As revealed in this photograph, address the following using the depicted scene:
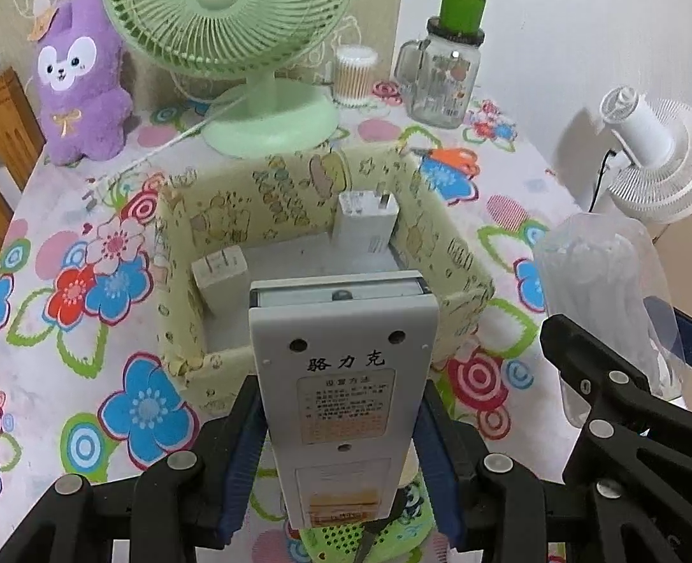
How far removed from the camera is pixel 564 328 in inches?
5.00

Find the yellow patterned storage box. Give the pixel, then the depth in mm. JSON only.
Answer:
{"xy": [459, 254], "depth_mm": 249}

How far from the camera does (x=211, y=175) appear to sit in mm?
268

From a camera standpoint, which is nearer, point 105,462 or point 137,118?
point 105,462

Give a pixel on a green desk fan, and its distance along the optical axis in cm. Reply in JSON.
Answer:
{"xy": [236, 13], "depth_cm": 24.7}

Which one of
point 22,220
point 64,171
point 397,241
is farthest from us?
point 64,171

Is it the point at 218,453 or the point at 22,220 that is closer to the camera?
the point at 218,453

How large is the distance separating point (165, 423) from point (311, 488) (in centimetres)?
18.3

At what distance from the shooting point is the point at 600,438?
73 mm

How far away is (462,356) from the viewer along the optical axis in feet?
1.001

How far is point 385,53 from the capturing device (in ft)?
1.712

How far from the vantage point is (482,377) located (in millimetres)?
296

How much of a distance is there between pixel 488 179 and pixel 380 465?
1.304 feet

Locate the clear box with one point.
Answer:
(606, 298)

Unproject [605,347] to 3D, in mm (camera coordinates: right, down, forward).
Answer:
(88, 22, 111)

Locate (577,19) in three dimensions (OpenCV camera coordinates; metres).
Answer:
(0.421, -0.472, 0.496)

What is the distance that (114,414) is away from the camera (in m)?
0.253

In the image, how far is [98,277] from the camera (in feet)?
1.056

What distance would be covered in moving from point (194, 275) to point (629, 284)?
27.5 cm

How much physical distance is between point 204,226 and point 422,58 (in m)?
0.336
